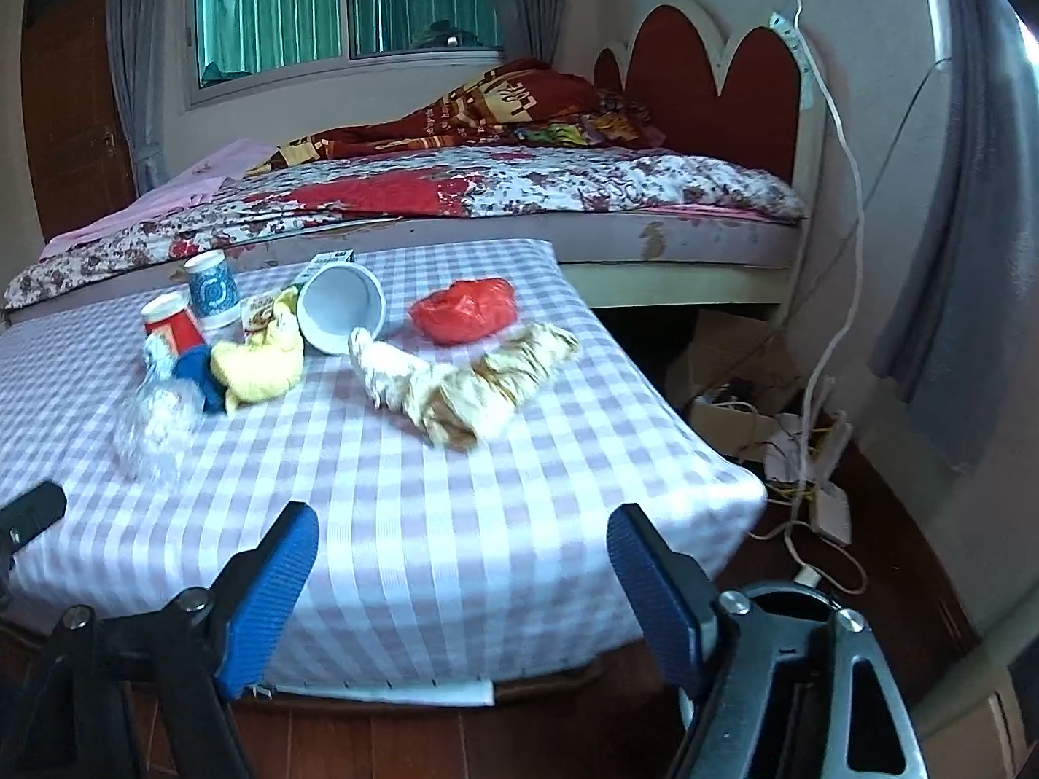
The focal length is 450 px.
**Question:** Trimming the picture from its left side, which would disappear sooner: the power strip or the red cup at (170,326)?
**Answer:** the red cup

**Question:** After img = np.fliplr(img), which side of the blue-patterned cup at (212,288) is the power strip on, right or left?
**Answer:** left

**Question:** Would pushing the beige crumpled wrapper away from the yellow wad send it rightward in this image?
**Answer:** yes

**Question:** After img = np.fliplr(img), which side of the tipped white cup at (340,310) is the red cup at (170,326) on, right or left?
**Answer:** right

